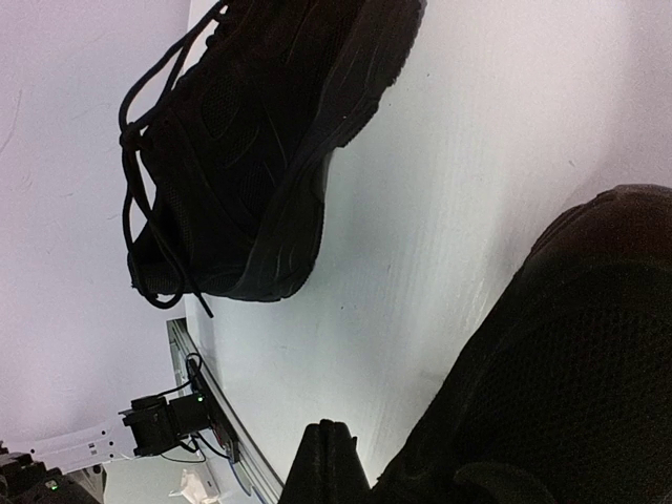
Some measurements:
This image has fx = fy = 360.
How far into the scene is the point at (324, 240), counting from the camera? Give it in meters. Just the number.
0.231

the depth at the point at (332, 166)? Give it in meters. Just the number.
0.213

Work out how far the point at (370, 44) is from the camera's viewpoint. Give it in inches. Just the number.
5.5

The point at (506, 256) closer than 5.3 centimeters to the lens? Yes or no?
no

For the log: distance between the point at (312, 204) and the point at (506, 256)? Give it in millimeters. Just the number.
125

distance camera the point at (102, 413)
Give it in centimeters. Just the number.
60.7

